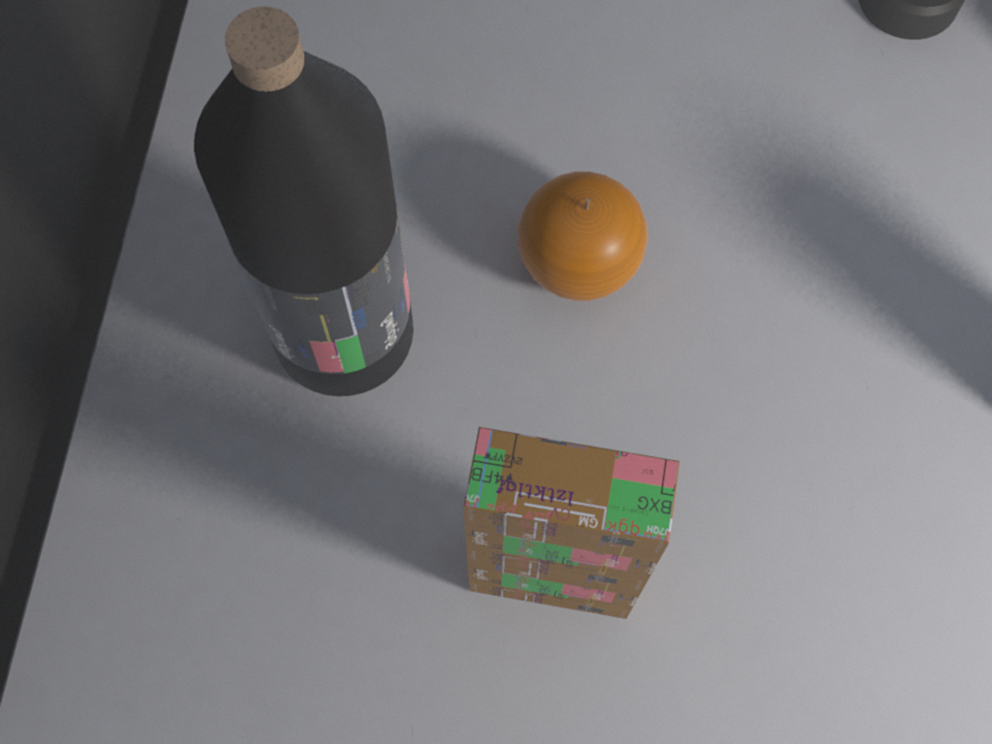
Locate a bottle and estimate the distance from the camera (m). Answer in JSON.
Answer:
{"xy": [308, 206], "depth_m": 0.582}

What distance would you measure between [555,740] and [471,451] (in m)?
0.17

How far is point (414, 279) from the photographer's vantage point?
83.2cm

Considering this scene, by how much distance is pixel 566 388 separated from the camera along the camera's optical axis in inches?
31.76

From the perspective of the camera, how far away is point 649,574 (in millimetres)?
640

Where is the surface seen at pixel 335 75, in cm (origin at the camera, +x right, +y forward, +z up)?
(-7.1, 57.7, 13.1)

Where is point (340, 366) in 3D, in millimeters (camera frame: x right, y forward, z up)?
(-90, 756, 3)

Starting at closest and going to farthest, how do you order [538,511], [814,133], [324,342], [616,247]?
1. [538,511]
2. [324,342]
3. [616,247]
4. [814,133]

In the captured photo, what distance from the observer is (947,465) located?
79.1 centimetres

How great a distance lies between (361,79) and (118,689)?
42.0cm

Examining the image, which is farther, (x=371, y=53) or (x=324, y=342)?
(x=371, y=53)

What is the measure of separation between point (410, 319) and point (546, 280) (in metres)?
0.09

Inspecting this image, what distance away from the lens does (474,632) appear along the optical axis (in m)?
0.76

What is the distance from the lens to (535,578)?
697 mm

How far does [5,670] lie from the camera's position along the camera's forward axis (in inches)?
31.46

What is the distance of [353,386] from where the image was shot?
31.09 inches

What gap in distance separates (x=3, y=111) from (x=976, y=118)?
60.9 cm
